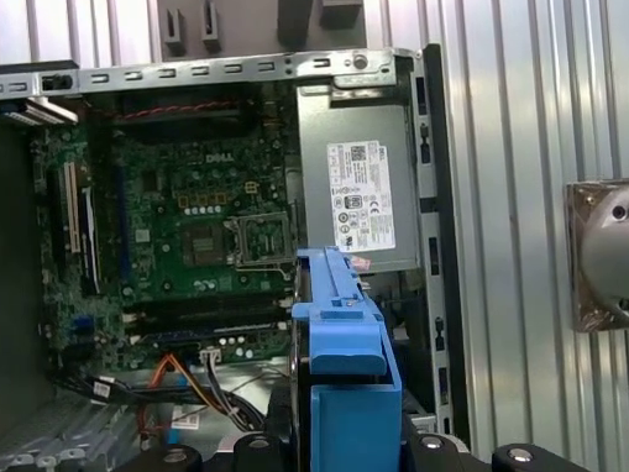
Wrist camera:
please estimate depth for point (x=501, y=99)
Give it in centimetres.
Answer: Point (x=501, y=99) sits about 52.1 cm away.
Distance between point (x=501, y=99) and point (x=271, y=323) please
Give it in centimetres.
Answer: About 33.6 cm.
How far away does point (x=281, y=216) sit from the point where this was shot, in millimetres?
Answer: I'd say 478 mm.
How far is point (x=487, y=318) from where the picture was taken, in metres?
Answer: The camera is 0.528 m from point (x=487, y=318).
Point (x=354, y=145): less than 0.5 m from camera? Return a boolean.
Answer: true
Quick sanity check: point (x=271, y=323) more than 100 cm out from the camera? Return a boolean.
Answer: false
